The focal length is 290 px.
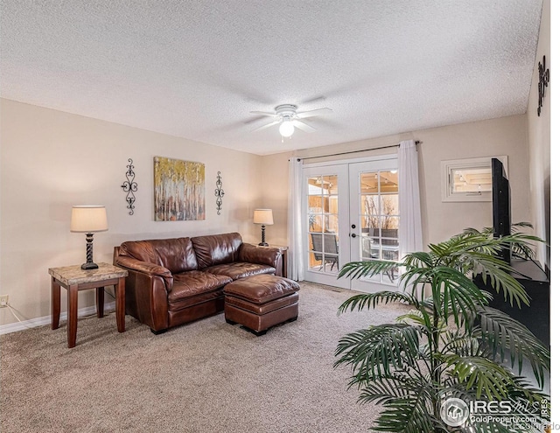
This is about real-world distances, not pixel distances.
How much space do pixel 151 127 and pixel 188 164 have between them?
2.69 feet

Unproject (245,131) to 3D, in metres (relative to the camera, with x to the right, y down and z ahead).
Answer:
(-0.51, -1.24, 4.17)

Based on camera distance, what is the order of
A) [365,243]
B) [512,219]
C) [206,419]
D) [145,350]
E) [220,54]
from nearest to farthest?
1. [206,419]
2. [220,54]
3. [145,350]
4. [512,219]
5. [365,243]

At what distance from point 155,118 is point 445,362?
3.81 meters

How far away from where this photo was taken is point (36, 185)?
321 centimetres

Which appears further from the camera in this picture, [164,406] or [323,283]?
[323,283]

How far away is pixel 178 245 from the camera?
4113 millimetres

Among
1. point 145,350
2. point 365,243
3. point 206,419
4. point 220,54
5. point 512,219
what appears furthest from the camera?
point 365,243

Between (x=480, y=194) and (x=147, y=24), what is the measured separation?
399 cm

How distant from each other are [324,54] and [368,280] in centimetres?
356

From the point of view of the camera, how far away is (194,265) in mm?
4191

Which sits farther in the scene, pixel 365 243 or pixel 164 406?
pixel 365 243

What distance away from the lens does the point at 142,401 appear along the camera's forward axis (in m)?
1.97

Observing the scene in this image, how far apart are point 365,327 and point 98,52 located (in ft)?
11.8

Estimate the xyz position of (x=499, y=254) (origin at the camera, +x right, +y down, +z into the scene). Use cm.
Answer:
(136, 24, 177)

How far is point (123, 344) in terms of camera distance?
2.81 meters

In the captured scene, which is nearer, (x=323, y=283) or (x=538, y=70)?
(x=538, y=70)

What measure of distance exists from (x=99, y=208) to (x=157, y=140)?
154 cm

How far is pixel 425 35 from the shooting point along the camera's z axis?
75.1 inches

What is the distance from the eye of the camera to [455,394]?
0.94 meters

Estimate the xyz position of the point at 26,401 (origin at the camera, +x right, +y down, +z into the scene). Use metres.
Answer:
(-1.74, 1.27, 1.96)

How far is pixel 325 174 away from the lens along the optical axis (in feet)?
16.8

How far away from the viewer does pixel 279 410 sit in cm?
188
